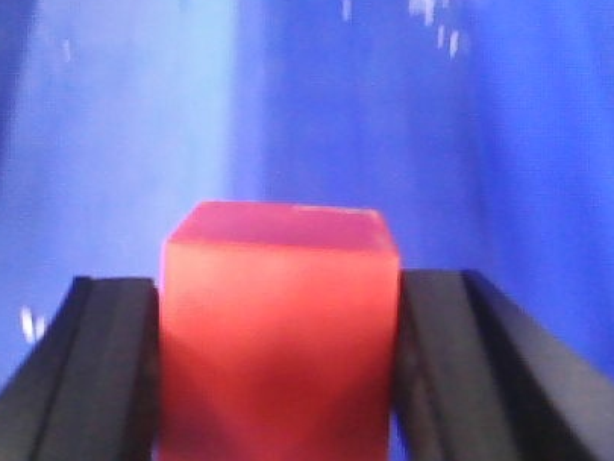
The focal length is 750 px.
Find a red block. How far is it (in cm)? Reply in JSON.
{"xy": [279, 299], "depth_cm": 10.3}
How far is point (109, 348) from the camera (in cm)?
9.2
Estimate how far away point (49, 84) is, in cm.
41.3
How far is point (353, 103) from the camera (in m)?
0.40
